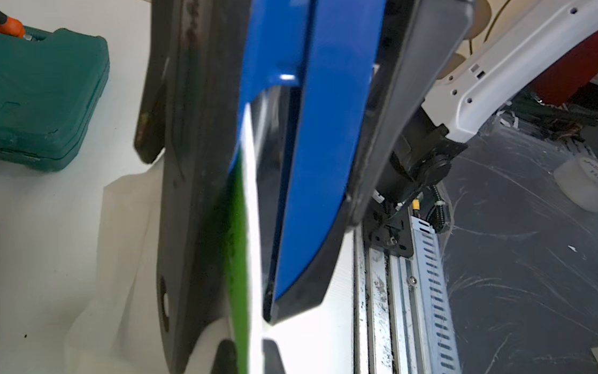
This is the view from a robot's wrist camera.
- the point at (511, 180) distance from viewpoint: 71.5 cm
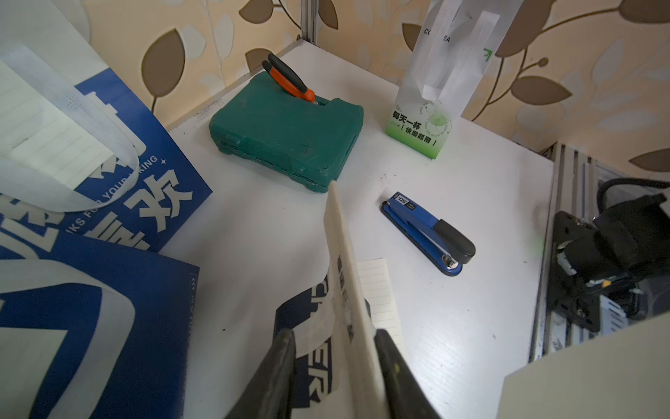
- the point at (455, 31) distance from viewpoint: 36.2 cm
